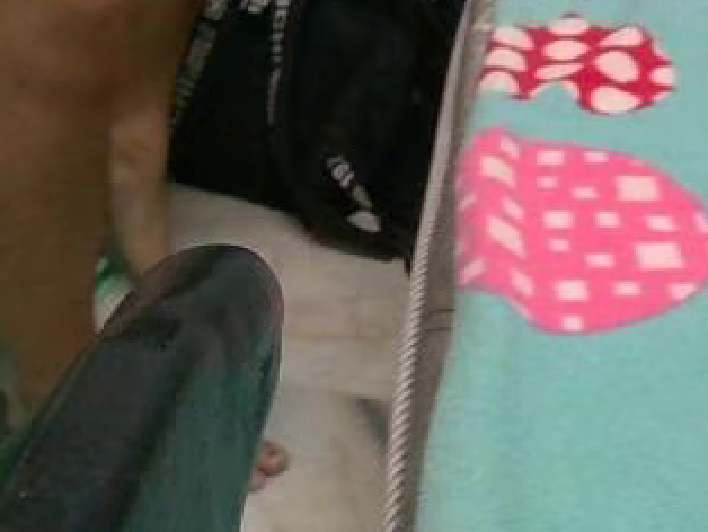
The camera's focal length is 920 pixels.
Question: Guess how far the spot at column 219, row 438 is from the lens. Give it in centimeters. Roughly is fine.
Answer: Estimated at 8 centimeters.

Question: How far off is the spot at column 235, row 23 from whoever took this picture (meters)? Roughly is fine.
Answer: Close to 1.06 meters.

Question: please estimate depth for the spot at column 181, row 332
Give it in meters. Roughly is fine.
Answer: 0.08 meters, roughly.

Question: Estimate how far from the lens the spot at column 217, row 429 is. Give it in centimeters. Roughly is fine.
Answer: Maybe 8 centimeters.

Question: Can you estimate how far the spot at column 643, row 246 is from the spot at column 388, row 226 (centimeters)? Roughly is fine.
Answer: About 69 centimeters.

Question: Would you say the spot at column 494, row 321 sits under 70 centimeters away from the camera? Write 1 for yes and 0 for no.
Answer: 1

